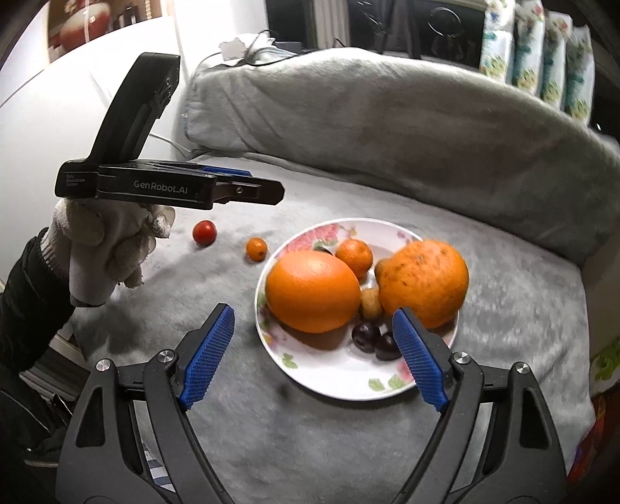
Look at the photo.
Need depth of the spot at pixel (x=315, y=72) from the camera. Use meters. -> about 0.26 m
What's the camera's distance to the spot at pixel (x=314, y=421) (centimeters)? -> about 14 cm
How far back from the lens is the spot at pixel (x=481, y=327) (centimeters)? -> about 18 cm
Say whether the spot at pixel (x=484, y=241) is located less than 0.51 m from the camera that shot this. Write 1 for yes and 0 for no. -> 1
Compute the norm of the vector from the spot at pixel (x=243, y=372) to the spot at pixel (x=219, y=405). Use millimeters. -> about 37 mm
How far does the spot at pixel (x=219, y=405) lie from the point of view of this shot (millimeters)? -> about 153 mm
